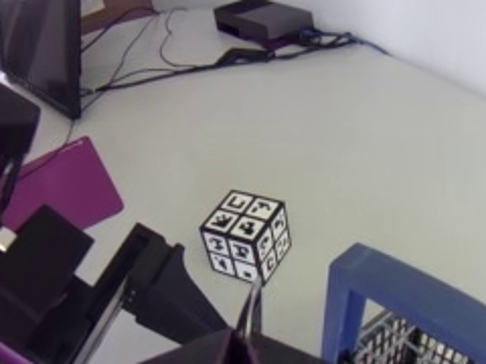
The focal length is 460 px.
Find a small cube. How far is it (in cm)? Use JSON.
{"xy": [246, 237], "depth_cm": 40.6}
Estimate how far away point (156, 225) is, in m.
0.534
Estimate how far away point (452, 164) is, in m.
0.522
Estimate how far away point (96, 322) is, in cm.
21.4
